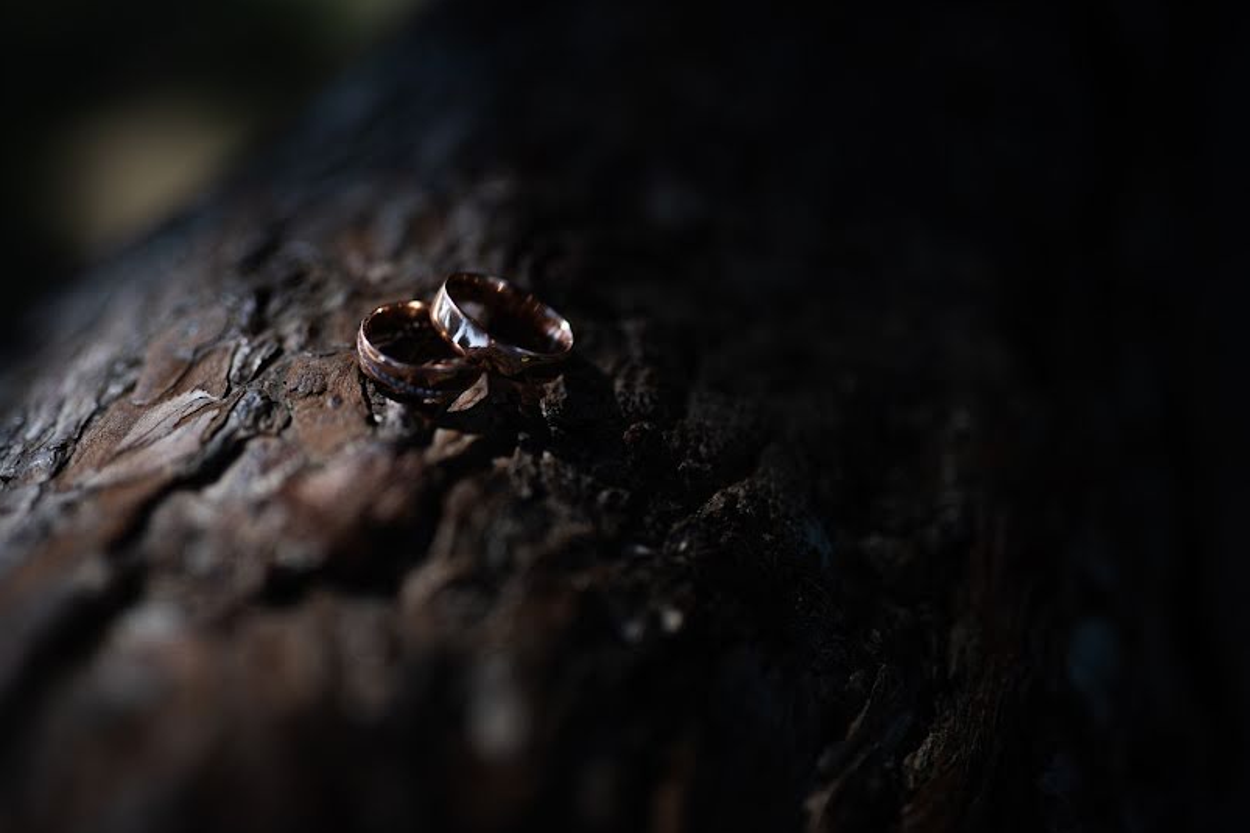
The estimated length of the pair of wedding rings is 0.032m.
